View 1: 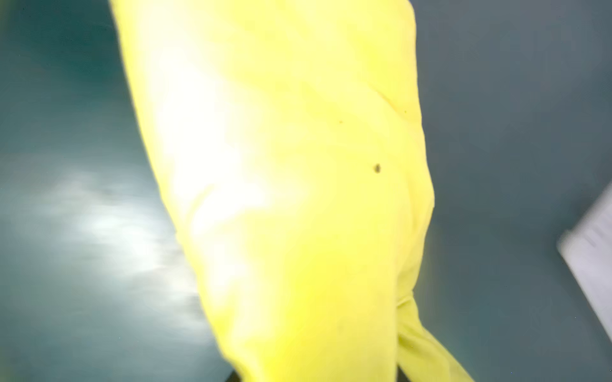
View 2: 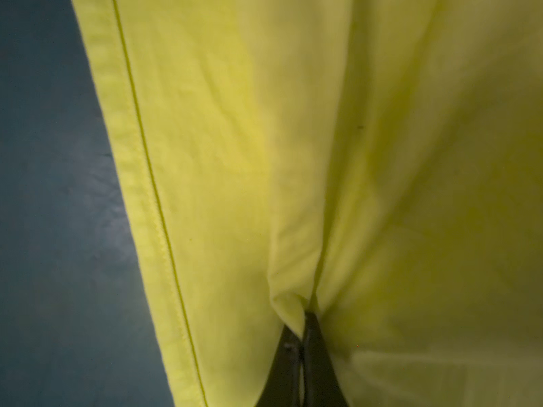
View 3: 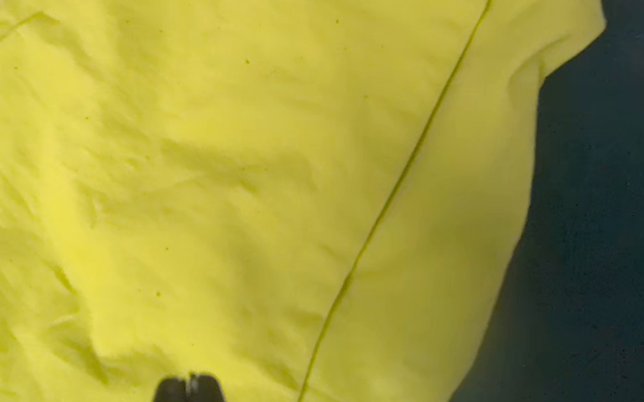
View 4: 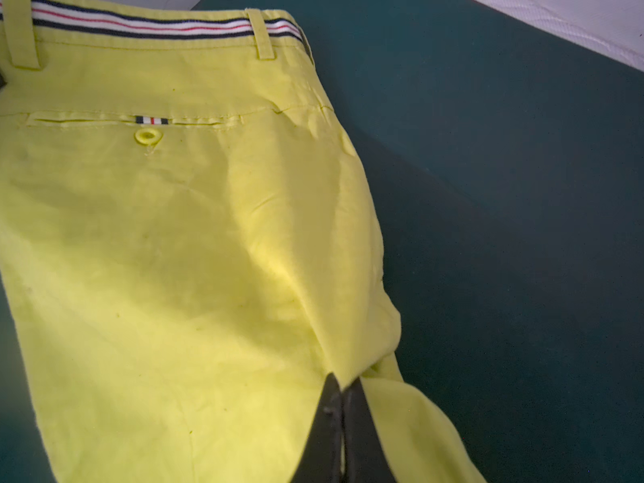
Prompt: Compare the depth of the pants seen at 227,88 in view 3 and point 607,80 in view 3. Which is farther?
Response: Point 607,80 in view 3

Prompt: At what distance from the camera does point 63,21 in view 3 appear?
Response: ~8.6 inches

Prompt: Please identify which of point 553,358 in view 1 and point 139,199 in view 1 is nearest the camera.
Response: Point 139,199 in view 1

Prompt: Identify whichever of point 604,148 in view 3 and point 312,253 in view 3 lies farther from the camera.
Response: Point 604,148 in view 3

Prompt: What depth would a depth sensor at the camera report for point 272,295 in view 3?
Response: ~8.4 inches

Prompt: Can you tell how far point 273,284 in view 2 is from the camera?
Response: ~3.5 inches

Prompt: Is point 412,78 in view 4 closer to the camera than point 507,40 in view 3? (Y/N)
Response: N

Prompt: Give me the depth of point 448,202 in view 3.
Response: ~8.9 inches

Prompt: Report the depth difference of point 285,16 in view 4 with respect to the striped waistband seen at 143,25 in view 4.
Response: ~1.8 inches

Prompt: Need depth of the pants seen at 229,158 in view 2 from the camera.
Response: ~3.3 inches

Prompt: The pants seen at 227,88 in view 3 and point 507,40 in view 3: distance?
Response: ~4.1 inches

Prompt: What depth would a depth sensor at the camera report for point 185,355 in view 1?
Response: ~5.8 inches

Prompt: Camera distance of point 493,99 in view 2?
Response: ~3.1 inches

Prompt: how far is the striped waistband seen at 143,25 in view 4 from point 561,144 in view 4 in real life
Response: ~13.4 inches

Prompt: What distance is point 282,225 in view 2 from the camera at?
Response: ~3.3 inches

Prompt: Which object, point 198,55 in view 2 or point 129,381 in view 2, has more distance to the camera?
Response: Point 129,381 in view 2

